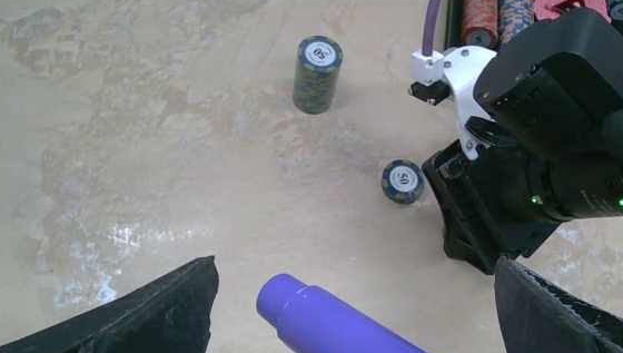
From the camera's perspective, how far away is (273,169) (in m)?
0.44

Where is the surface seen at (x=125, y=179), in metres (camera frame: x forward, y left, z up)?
(0.429, 0.154, -0.003)

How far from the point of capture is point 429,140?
472 millimetres

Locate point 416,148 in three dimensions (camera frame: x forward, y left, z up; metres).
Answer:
(0.467, -0.105, 0.028)

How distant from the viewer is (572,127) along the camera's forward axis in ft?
0.72

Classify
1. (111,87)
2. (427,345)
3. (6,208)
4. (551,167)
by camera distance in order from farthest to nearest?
(111,87)
(6,208)
(427,345)
(551,167)

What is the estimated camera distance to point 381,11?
540 mm

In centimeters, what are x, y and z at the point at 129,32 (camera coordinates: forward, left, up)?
(49.5, 17.3, 13.9)

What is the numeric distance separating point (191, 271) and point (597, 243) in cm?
44.1

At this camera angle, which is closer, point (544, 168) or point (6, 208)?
point (544, 168)

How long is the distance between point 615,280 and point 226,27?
0.46 metres

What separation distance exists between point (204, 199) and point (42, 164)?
133mm

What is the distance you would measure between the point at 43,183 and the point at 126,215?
71 mm

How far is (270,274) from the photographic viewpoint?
0.40m

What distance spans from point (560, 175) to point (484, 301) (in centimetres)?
18.5

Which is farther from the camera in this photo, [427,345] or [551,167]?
[427,345]

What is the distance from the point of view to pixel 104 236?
406 mm

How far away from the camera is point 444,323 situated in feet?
1.29

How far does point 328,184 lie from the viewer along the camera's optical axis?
0.44m

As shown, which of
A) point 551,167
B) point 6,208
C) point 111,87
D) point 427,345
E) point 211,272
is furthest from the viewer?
point 111,87

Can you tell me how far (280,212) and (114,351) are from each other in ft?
1.10

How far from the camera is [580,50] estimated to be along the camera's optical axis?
19.5cm

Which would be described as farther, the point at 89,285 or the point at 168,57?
the point at 168,57
